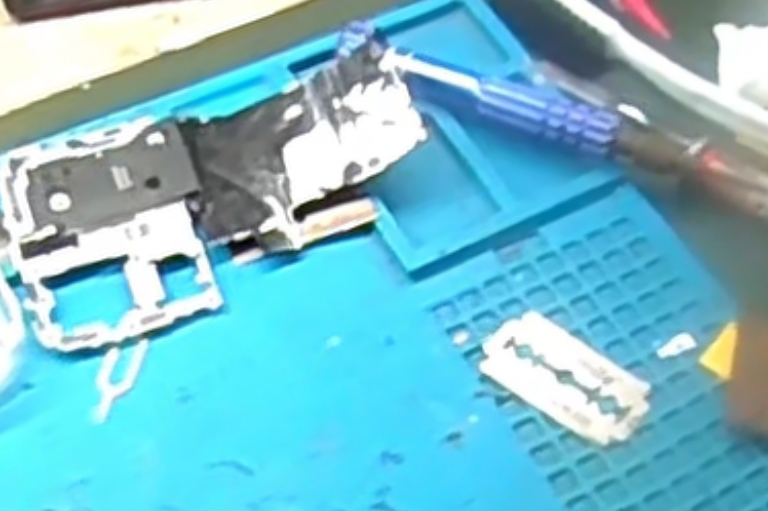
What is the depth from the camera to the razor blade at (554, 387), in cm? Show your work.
Edges: (488, 335), (638, 429)
True size across the line of sight ≈ 4.4 cm
Size in the image = √((638 - 488)² + (429 - 335)²) = 177 px
Focal length ≈ 1330 px
Depth = focal length · true size / size in the image = 1330 · 4.4 / 177 = 33.1 cm
